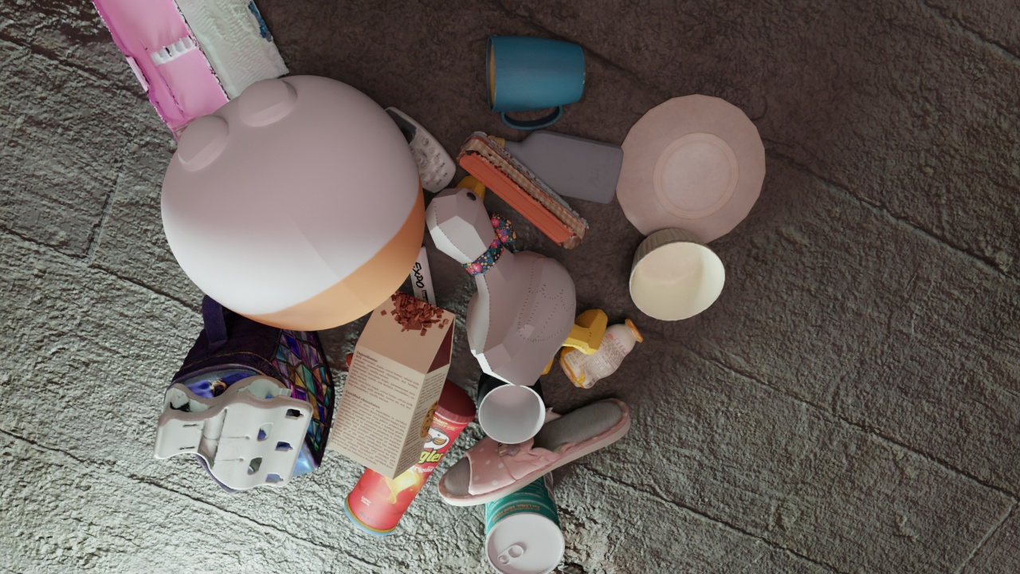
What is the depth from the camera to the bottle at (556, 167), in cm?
87.8
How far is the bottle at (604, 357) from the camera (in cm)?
95.4
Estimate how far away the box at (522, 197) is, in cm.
85.5
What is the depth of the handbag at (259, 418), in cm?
87.2
